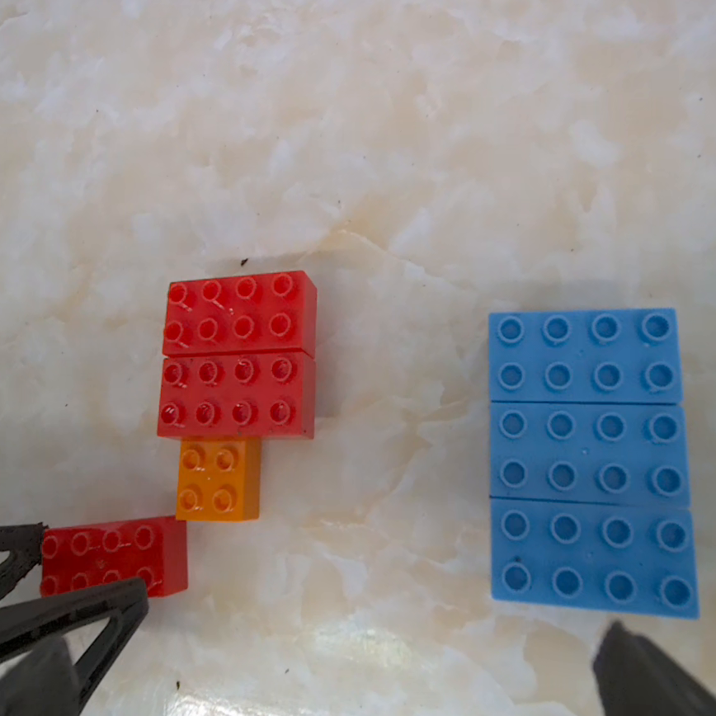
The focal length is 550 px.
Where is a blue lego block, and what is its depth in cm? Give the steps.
Location: (601, 355)
Opposite edges: (585, 311), (585, 402)
Size in the image = 402 - 311 = 91 px
Physical size ~ 3.2 cm
Depth = focal length * physical size / size in the image = 550 * 3.2 / 91 = 19.3 cm
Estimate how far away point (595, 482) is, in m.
0.19
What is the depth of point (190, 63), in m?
0.33
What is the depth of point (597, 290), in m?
0.24
